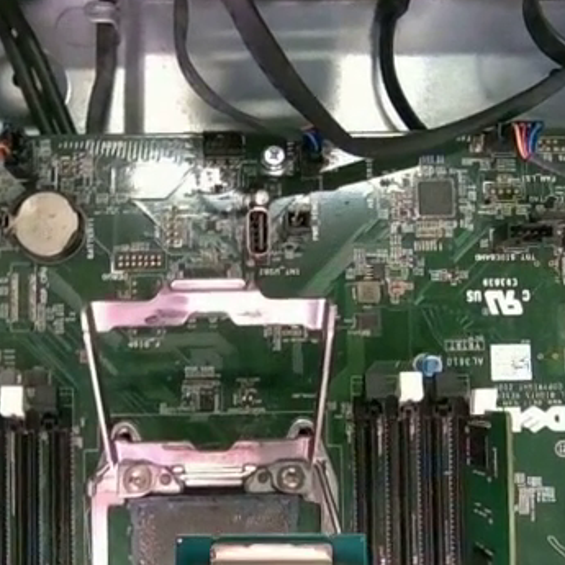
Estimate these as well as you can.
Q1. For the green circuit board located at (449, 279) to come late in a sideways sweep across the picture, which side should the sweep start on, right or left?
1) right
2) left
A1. 2

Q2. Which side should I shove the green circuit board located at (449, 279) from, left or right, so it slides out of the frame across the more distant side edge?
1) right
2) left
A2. 1

